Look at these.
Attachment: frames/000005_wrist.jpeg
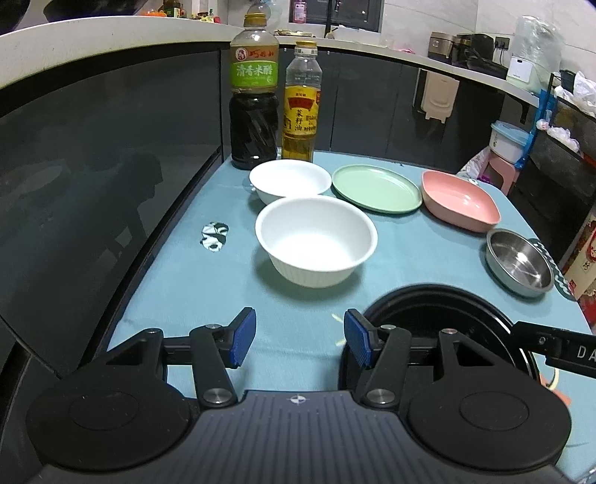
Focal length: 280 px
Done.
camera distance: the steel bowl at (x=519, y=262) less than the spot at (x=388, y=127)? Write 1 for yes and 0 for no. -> 1
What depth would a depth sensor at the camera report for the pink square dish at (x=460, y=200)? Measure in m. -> Close to 0.419 metres.
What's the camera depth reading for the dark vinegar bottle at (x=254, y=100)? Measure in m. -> 0.370 metres, roughly.
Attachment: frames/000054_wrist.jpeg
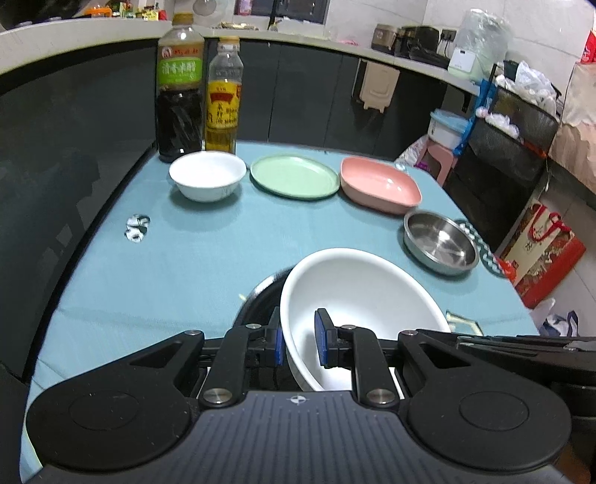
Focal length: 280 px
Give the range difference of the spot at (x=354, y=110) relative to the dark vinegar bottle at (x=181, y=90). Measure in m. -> It's 1.104 metres farther away.
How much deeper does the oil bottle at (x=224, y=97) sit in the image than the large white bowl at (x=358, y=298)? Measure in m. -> That's about 0.182 metres.
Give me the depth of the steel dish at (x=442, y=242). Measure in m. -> Roughly 0.376 metres.
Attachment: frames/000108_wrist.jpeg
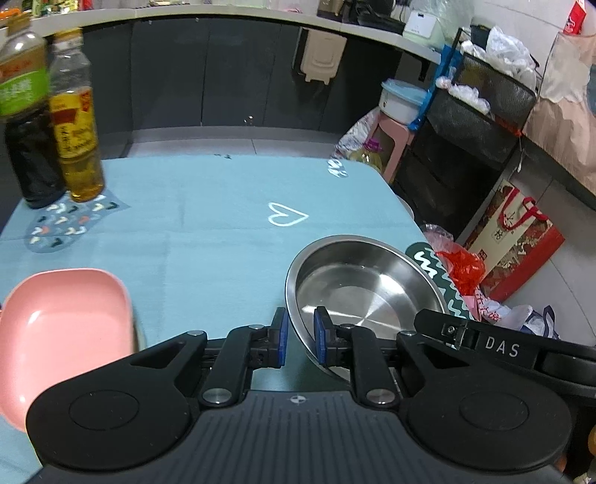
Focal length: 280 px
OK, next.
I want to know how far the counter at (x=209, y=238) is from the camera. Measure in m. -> Close to 0.278 metres.
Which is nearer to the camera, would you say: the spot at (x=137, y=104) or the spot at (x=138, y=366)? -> Going with the spot at (x=138, y=366).
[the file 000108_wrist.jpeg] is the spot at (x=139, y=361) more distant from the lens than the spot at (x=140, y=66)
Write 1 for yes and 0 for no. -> 0
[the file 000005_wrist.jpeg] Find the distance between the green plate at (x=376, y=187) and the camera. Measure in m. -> About 0.415 metres.
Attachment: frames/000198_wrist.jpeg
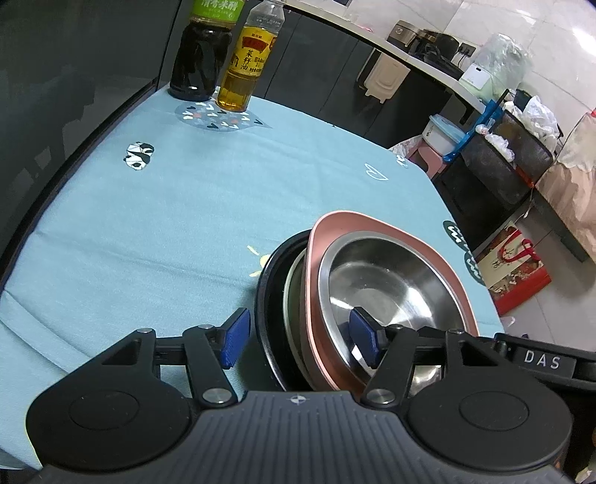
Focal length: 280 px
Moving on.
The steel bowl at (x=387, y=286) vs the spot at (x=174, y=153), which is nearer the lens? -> The steel bowl at (x=387, y=286), by the look of it.
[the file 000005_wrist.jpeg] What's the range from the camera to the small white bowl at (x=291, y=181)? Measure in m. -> Maybe 0.378 metres.
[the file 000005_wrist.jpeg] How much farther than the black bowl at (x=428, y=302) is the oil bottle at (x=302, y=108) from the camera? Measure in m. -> The oil bottle at (x=302, y=108) is 0.172 metres farther back.
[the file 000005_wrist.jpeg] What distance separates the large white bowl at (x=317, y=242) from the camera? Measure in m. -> It's roughly 0.302 metres from the lens.
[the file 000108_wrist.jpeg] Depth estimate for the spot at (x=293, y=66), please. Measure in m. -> It's 1.181 metres away.
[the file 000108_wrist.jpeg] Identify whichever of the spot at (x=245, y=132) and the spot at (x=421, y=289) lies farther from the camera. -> the spot at (x=245, y=132)
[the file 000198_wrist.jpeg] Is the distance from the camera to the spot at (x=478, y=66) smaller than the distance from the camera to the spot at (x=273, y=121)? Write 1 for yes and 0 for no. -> 0
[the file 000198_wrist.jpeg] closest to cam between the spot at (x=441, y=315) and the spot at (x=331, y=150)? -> The spot at (x=441, y=315) is closer.
